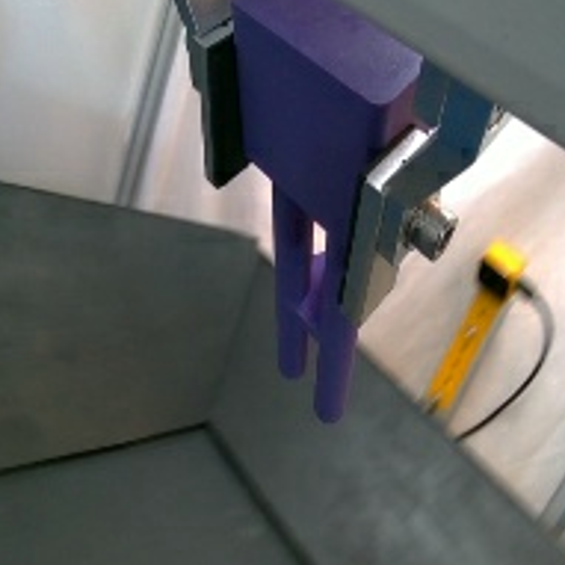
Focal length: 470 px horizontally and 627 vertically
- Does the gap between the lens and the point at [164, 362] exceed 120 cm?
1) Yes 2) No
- 2) No
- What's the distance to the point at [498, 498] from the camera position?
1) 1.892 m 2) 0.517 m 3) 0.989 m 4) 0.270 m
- 2) 0.517 m
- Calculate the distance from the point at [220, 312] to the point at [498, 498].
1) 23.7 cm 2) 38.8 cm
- 2) 38.8 cm
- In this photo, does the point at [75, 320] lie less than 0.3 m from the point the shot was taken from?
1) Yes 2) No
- 2) No
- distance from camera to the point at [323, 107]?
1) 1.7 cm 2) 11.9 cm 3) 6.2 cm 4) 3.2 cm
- 2) 11.9 cm
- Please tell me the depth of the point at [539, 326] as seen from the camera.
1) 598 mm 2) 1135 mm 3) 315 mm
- 1) 598 mm
